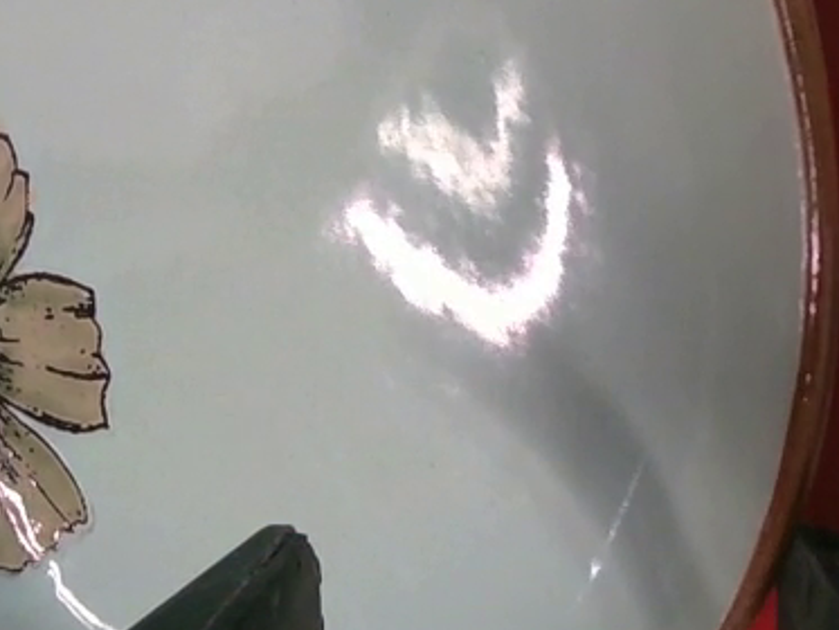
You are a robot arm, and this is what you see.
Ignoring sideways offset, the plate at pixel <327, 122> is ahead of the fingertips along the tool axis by 5 cm.
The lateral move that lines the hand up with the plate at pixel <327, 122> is 3 cm left.
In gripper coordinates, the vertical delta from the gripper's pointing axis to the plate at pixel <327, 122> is 4 cm up.
